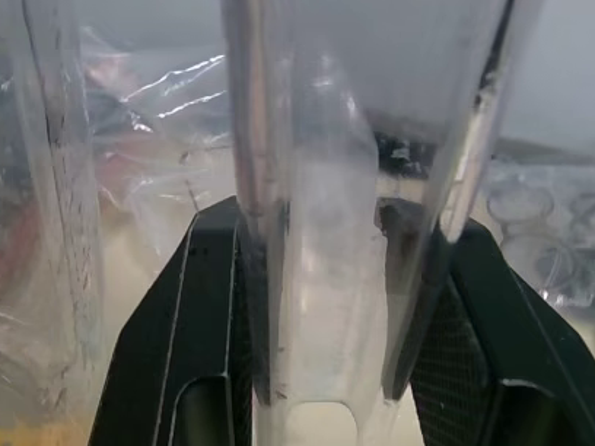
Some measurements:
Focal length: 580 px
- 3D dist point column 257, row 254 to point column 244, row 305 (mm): 6
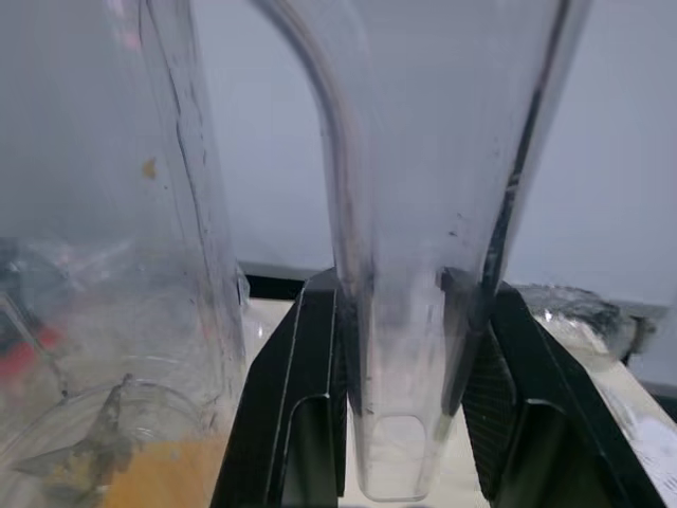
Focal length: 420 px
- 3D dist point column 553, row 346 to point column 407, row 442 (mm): 36
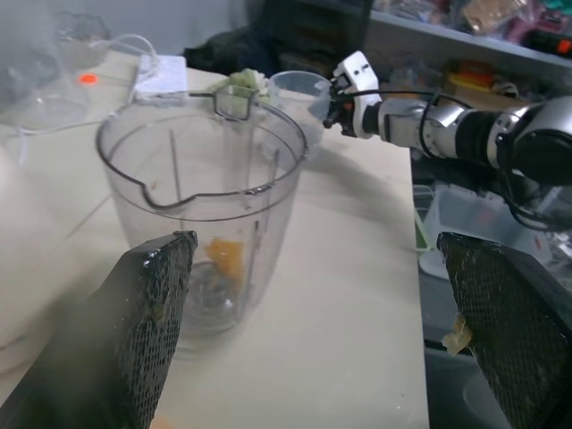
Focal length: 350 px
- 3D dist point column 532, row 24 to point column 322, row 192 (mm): 1306
